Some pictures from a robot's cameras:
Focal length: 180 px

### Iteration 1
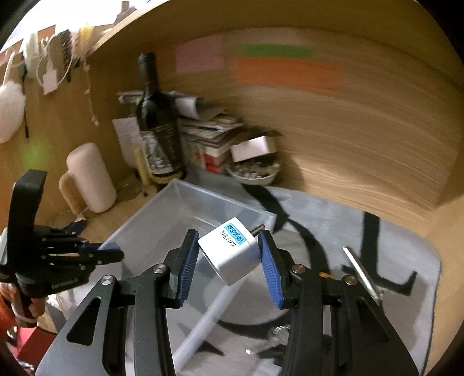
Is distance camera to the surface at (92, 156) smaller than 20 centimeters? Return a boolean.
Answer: False

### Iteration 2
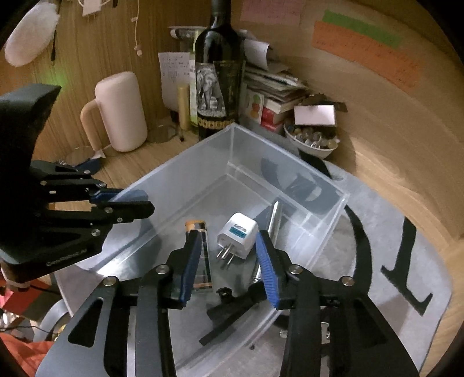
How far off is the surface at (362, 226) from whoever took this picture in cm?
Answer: It's about 21.3 centimeters away.
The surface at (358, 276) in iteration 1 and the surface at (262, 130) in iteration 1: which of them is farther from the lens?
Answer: The surface at (262, 130) in iteration 1, it's more distant.
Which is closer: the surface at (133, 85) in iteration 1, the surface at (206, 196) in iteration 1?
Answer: The surface at (206, 196) in iteration 1 sits closer.
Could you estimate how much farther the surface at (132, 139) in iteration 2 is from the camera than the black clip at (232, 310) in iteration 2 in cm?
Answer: I'd say 16.1 centimeters.
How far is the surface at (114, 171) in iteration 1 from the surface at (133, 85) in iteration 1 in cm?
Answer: Around 23.9 centimeters, point to point.
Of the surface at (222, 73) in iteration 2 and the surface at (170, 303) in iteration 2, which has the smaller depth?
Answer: The surface at (170, 303) in iteration 2 is in front.
